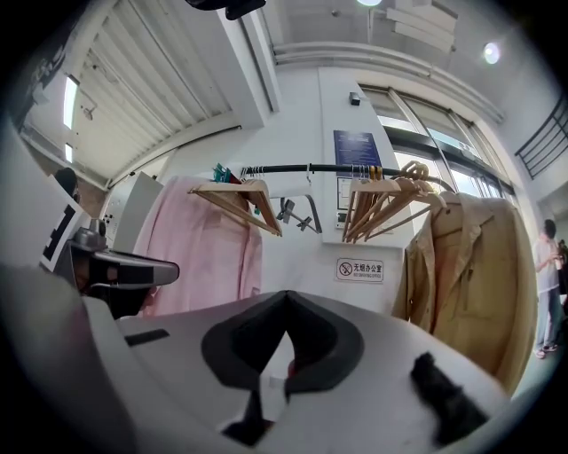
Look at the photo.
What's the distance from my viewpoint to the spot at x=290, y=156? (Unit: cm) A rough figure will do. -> 91 centimeters
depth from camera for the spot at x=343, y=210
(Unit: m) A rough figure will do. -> 0.66 meters
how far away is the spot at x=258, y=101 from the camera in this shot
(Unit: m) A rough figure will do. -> 0.91 meters
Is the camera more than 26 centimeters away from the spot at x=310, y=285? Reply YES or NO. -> YES
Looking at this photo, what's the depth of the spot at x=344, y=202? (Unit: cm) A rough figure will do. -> 67 centimeters
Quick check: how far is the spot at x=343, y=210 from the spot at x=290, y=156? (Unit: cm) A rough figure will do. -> 55 centimeters
